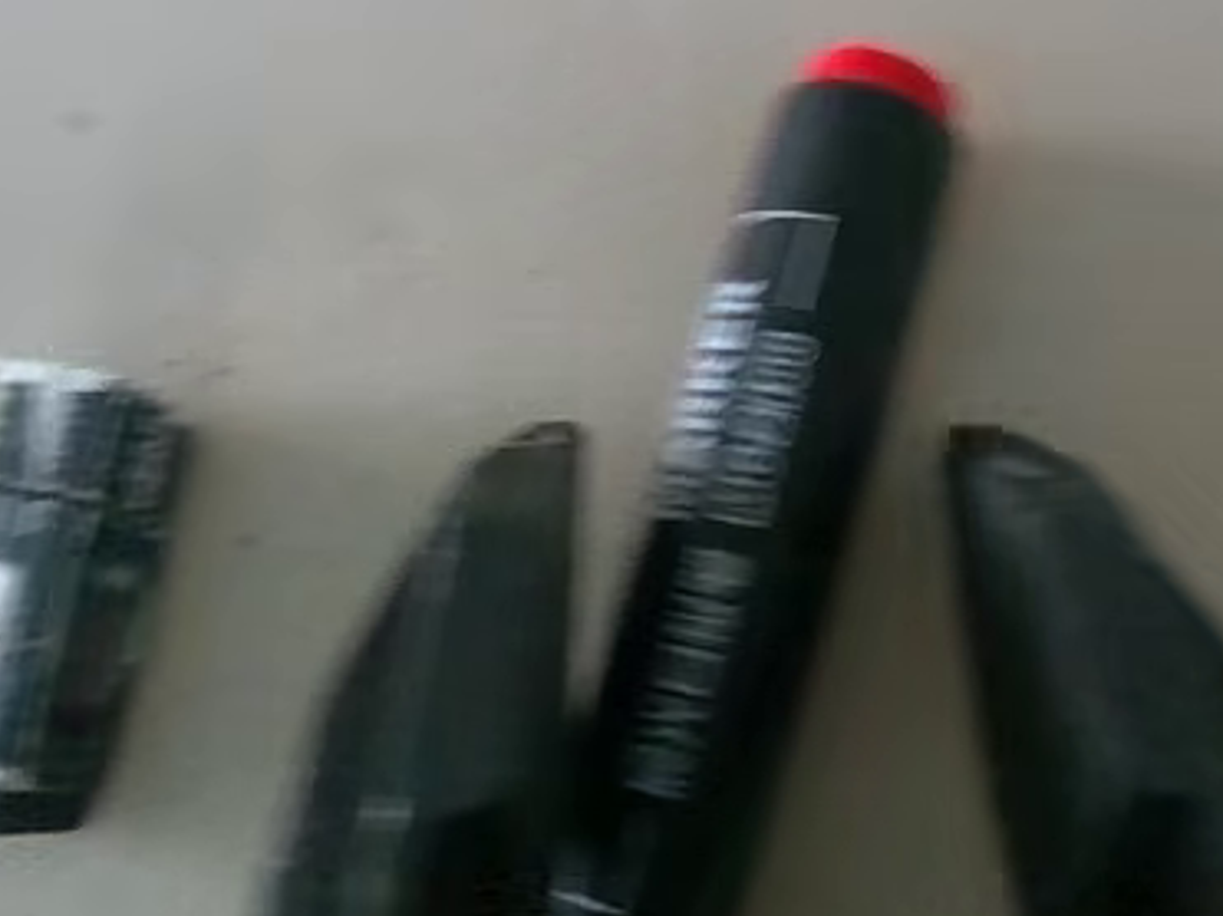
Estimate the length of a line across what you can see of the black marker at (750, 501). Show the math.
Real span ≈ 1.9 cm
Opposite edges: (660, 474), (846, 530)
Span in pixels = √((846 − 660)² + (530 − 474)²) = 194 px
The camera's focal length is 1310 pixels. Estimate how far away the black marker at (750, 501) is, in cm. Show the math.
Depth = focal length × real span ÷ span in pixels = 1310 × 1.9 ÷ 194 = 12.8 cm
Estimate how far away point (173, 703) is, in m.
0.140
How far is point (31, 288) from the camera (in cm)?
15.8
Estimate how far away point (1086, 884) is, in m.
0.086
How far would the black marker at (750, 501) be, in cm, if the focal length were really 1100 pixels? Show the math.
Depth = focal length × real span ÷ span in pixels = 1100 × 1.9 ÷ 194 = 10.8 cm
